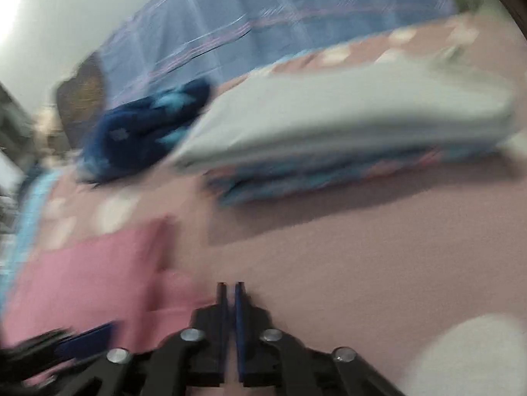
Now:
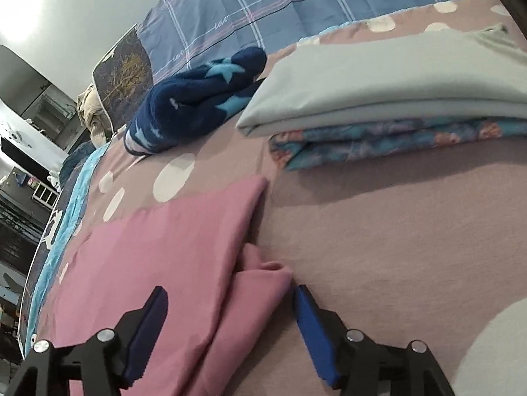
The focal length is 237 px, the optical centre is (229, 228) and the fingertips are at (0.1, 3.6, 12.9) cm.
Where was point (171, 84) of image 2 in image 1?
[121, 113]
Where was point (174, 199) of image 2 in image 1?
[115, 232]
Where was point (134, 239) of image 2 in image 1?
[79, 269]
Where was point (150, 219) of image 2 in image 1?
[96, 251]
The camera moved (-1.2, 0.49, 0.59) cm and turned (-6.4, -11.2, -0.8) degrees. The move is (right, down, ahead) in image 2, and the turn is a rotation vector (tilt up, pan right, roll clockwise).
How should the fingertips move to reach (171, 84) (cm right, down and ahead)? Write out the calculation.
Match in image 1: (121, 113)
Lens distortion: too large to triangulate
Depth ~ 24.8 cm
Right of the camera ~ -7.2 cm
Down from the camera ~ -17.8 cm
Offset = (right, down, depth) - fingertips = (-7.2, -17.8, 24.8) - (0.1, 3.6, 12.9) = (-7.3, -21.4, 11.9) cm
If I closed now, would that point be between the fingertips? no
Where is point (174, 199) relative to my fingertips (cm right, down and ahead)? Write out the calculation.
Match in image 1: (115, 232)
Lens distortion: small
With the camera's turn undone = (115, 232) rotated by (6.4, 11.2, 0.8) degrees = (168, 205)
Shift in x = 168 - 174 = -6 px, too small to triangulate
Depth ~ 24.3 cm
Right of the camera ~ -5.8 cm
Down from the camera ~ -3.0 cm
Offset = (right, down, depth) - fingertips = (-5.8, -3.0, 24.3) - (0.1, 3.6, 12.9) = (-5.9, -6.6, 11.4) cm
If I closed now, would that point be between the fingertips? no
